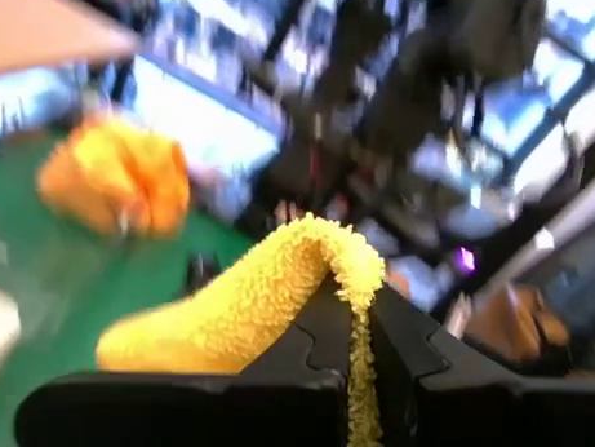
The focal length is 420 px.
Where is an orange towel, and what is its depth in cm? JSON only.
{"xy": [112, 181], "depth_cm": 47.8}
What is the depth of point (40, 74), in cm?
76.8
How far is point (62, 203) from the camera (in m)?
0.523
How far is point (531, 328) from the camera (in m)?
1.171
